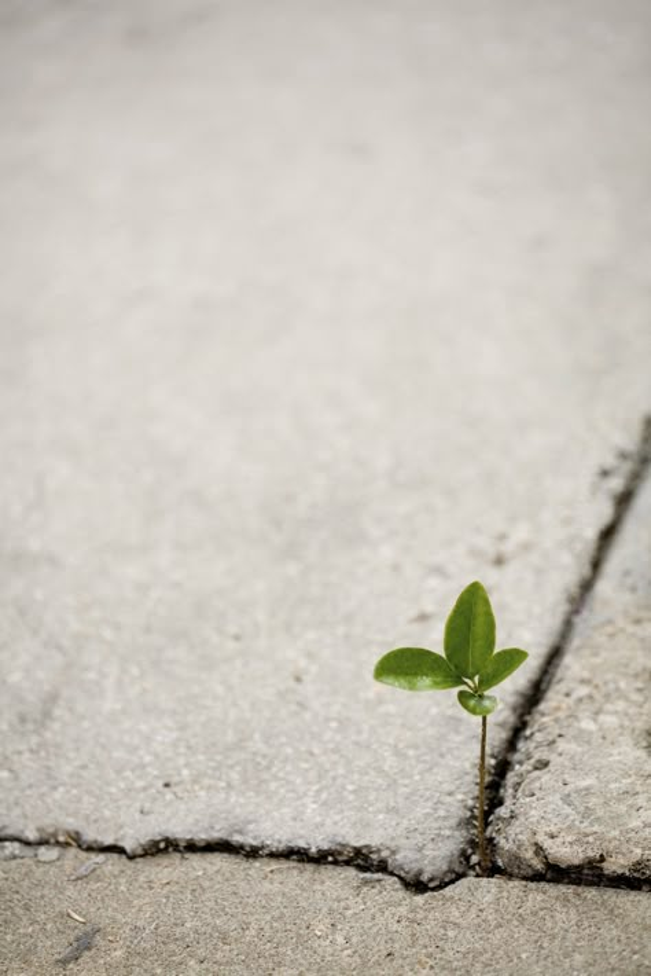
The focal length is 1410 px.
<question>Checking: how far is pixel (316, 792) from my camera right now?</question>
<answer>52.3 cm</answer>
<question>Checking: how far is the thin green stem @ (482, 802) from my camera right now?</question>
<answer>47.2 cm</answer>
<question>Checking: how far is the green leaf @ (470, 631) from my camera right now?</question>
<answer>45.7 cm</answer>
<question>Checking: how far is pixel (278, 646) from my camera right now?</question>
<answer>60.1 cm</answer>
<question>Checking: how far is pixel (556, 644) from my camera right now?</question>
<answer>56.9 cm</answer>
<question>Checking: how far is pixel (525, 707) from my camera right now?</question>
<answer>54.2 cm</answer>
